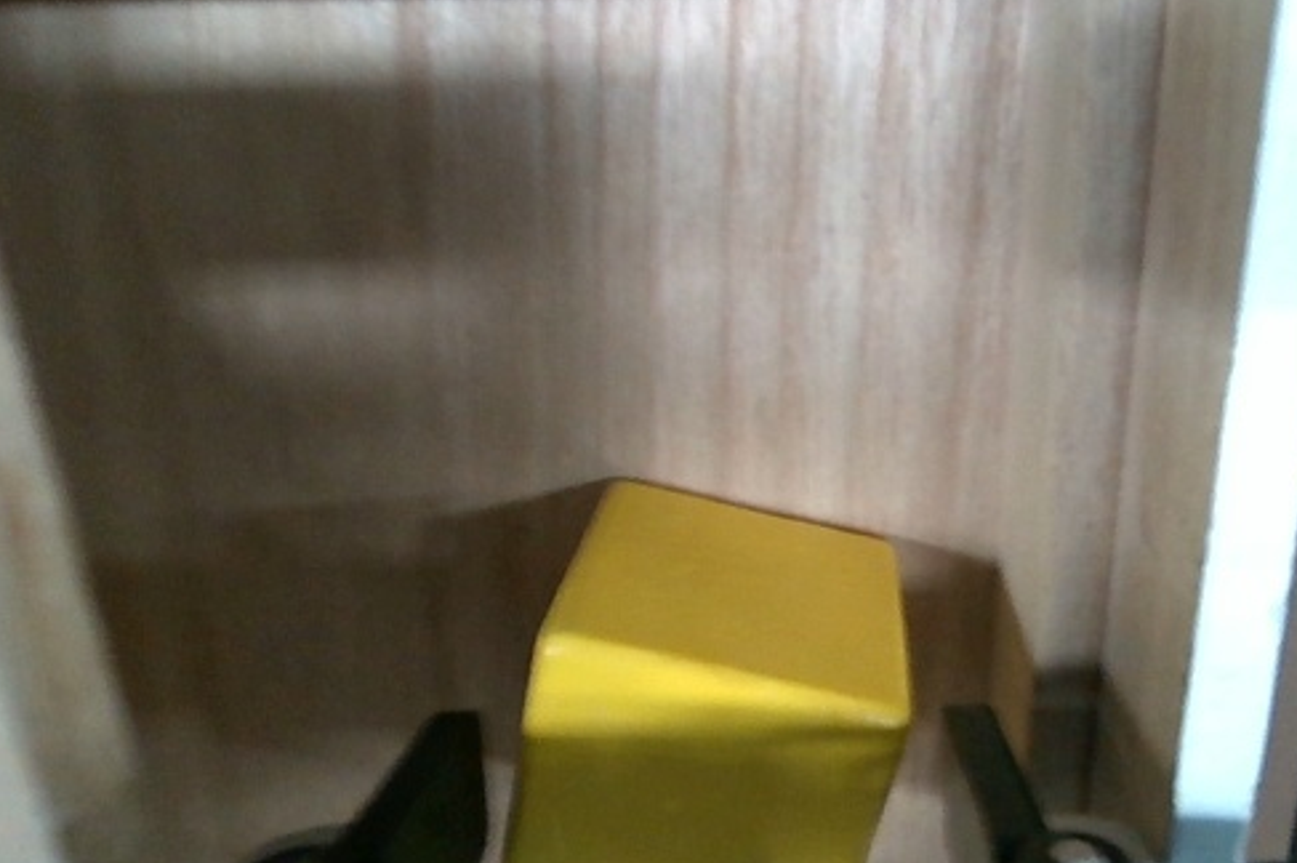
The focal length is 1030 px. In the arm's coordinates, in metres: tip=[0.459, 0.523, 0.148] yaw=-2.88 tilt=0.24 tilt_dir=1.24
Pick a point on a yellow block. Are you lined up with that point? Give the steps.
Yellow block: pixel (715, 709)
Spot straight below the gripper: (716, 744)
Error right in the image: about 0.006 m
Error up in the image: about 0.026 m
Image right, in the arm's axes = (cos(yaw), sin(yaw)) = (cos(-2.88), sin(-2.88)) = (-0.966, -0.259)
Image up, in the arm's axes = (-sin(yaw), cos(yaw)) = (0.259, -0.966)
Move = error right * image right + error up * image up = 0.006 * (-0.966, -0.259) + 0.026 * (0.259, -0.966) = (0.001, -0.027) m
Goal = tip + move = (0.459, 0.523) + (0.001, -0.027) = (0.460, 0.496) m
Distance to move = sqrt(0.001^2 + (-0.027)^2) = 0.027 m
Lined up (within 0.02 m)? 0.027 >= 0.02, so no
